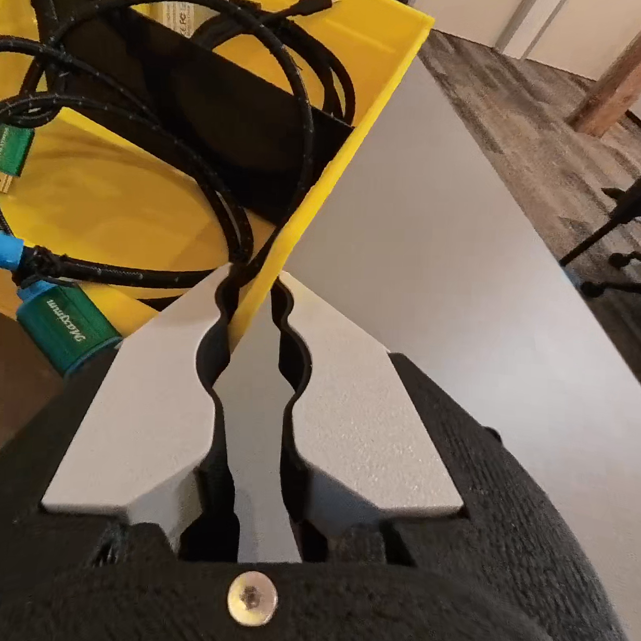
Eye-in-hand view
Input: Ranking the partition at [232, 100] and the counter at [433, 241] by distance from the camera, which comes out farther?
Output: The counter.
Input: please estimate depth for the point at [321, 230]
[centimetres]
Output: 27.9 cm.
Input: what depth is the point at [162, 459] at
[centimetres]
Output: 6.9 cm.
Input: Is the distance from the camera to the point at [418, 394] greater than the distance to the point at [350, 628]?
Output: Yes.
